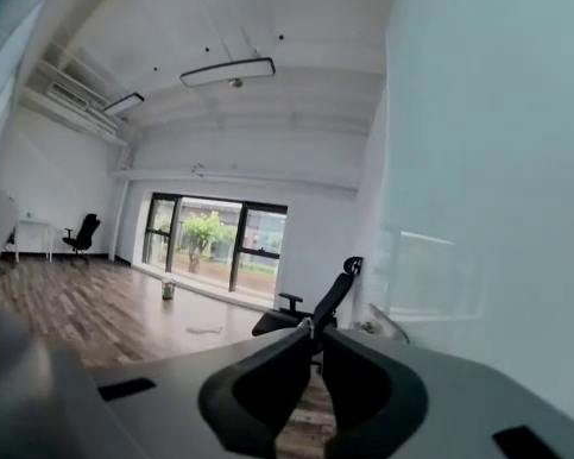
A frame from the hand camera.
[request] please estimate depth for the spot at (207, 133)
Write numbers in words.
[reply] Three hundred thirty-seven centimetres.
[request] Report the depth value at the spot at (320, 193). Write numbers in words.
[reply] Two hundred seventy-nine centimetres.
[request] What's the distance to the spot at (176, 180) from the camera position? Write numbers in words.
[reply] Three hundred eighty-two centimetres.
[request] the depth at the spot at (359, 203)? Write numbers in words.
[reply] Two hundred five centimetres.
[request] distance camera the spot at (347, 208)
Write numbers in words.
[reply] Two hundred sixty-three centimetres.
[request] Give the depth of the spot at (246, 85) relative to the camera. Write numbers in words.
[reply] Two hundred forty centimetres.
